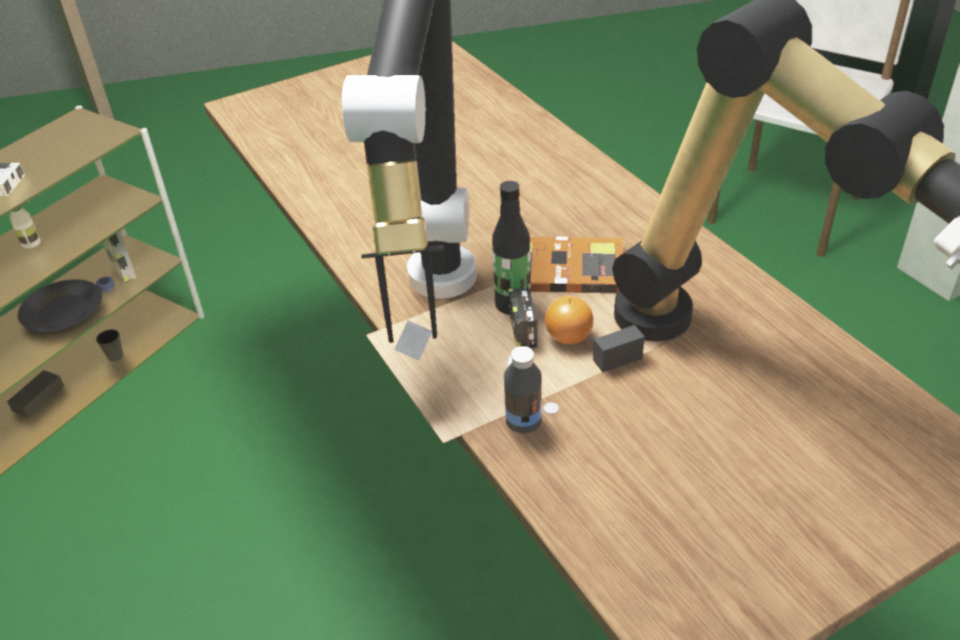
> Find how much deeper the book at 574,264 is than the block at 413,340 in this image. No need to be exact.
about 1 foot
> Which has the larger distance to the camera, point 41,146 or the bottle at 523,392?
point 41,146
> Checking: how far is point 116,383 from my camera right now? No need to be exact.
about 9 feet
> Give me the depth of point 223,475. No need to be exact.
about 8 feet
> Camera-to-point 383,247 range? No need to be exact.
about 4 feet
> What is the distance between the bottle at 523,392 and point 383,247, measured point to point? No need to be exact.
about 1 foot
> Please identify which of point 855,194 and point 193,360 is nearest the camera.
point 855,194
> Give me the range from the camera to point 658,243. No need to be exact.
about 5 feet
